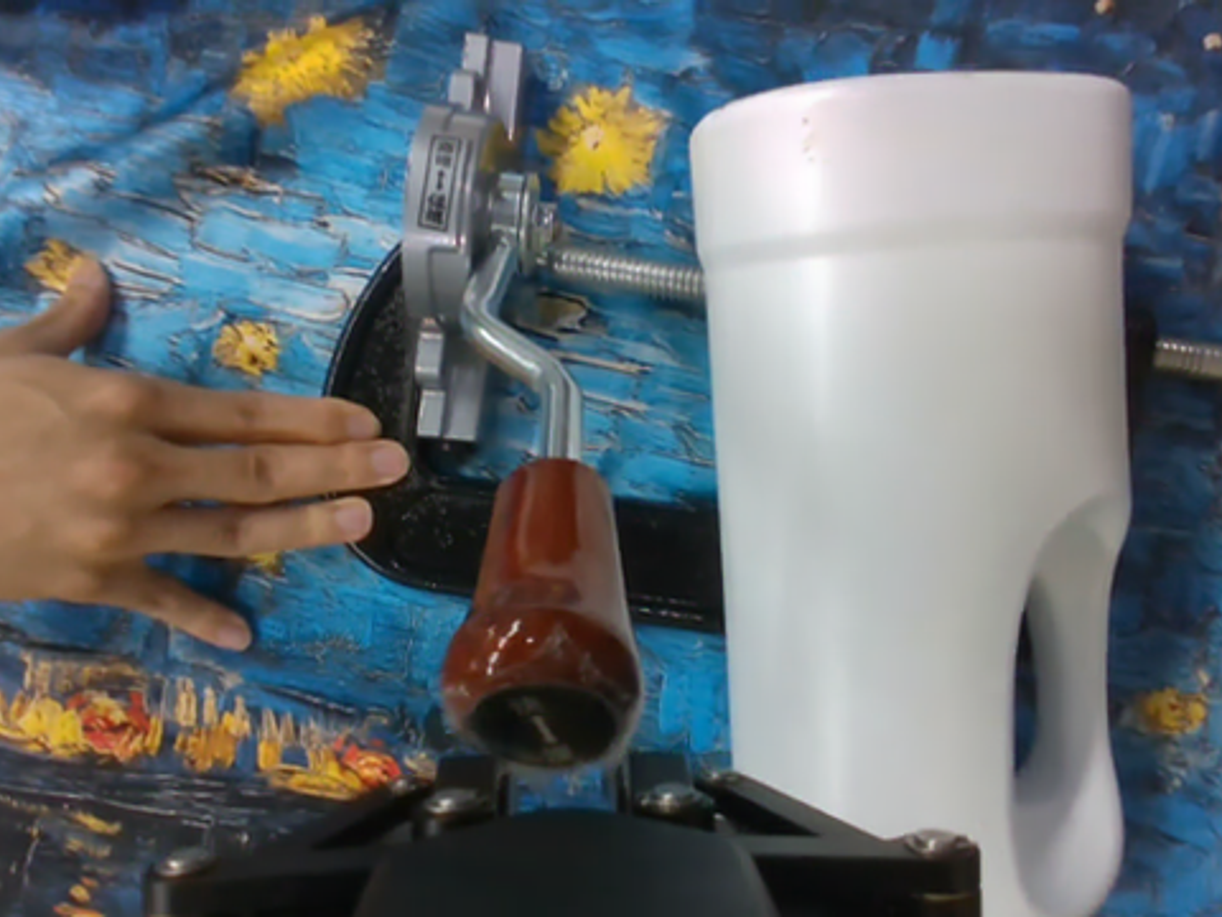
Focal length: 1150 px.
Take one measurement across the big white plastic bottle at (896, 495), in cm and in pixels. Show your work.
Real size ≈ 12.0 cm
Edge pixels: (721, 495), (1129, 495)
Size in pixels = 1129 - 721 = 408 px
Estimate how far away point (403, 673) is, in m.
0.43
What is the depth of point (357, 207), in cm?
45.0
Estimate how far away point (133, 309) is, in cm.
44.7
